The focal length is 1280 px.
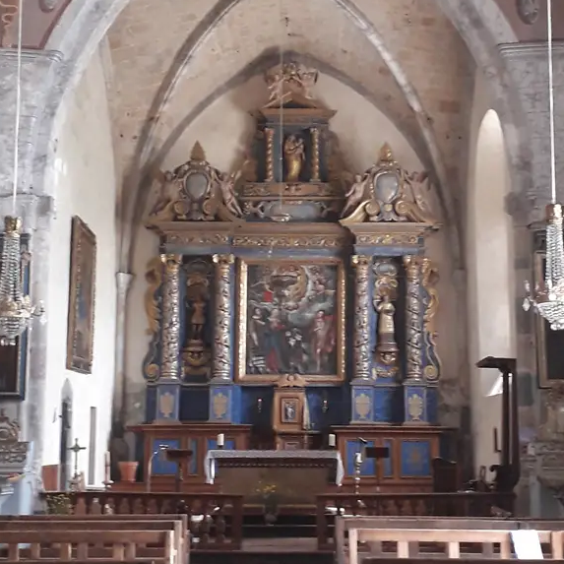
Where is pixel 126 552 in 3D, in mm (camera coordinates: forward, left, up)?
(8867, 1065, -1850)

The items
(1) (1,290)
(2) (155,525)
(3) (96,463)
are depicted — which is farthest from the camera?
(3) (96,463)

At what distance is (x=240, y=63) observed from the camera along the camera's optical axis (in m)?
23.8

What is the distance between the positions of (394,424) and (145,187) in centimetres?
633

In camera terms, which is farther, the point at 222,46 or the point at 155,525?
the point at 222,46

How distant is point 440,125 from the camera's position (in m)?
22.8

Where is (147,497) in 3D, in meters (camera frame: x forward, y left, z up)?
(14.71, 1.54, -2.45)

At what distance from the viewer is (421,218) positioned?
23.3 m

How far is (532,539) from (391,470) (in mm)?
13431

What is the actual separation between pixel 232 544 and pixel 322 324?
9751mm

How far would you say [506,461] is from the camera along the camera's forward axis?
691 inches

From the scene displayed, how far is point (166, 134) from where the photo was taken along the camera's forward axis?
78.2ft

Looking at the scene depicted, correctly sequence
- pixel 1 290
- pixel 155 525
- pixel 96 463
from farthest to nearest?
pixel 96 463
pixel 1 290
pixel 155 525

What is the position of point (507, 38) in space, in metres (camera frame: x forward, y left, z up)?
(15.65, -2.78, 3.00)

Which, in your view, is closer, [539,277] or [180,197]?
[539,277]

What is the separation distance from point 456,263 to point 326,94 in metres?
4.10

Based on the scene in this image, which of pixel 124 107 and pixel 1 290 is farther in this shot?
pixel 124 107

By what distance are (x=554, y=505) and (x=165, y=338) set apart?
1019cm

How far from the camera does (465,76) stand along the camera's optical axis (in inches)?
856

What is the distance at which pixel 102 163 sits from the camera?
852 inches

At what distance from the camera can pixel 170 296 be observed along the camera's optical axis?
23.5 m

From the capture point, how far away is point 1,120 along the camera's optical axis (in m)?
15.6

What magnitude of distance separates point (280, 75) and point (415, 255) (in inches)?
164
